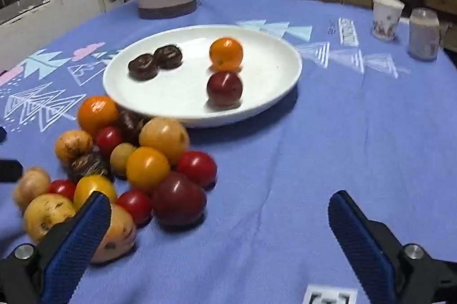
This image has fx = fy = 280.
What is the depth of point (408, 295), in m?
0.046
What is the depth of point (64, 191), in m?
0.196
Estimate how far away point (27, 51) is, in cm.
119.1
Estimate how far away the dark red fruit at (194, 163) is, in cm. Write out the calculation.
Actual span ≈ 3.4 cm
Edge pixels: (181, 155), (216, 178)
Span in pixels = √((216 - 181)² + (178 - 155)²) = 42 px
Depth = focal length · actual span / span in pixels = 280 · 3.4 / 42 = 22.7 cm
